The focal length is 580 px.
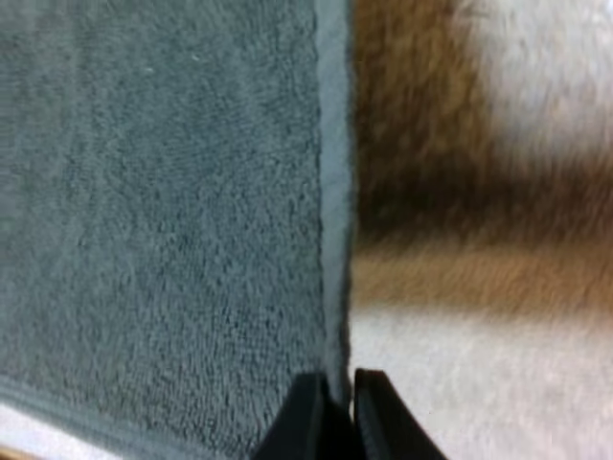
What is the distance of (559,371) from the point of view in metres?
0.176

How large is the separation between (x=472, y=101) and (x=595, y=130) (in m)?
0.032

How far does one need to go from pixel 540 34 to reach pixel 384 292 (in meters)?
0.096

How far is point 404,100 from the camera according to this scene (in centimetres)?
17.4

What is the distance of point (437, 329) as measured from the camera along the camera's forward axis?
0.647 ft

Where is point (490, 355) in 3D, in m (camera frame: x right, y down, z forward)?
(0.057, 0.037, 0.188)

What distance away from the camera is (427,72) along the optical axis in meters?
0.167

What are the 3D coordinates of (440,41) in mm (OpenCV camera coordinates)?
(35, -54, 162)

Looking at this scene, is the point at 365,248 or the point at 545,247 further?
the point at 365,248

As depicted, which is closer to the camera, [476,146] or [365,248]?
[476,146]

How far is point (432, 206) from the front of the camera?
181 millimetres

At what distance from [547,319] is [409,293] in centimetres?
4.5

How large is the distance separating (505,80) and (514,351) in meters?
0.083

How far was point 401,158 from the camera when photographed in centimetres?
18.1

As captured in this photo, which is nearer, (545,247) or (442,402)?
(545,247)

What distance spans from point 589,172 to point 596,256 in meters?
0.023

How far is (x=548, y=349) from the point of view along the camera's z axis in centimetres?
17.6

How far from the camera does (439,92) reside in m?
0.167

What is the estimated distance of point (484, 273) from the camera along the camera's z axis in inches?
7.06

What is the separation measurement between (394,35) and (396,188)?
0.046 m

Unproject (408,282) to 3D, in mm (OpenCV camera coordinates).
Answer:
(32, 15, 197)
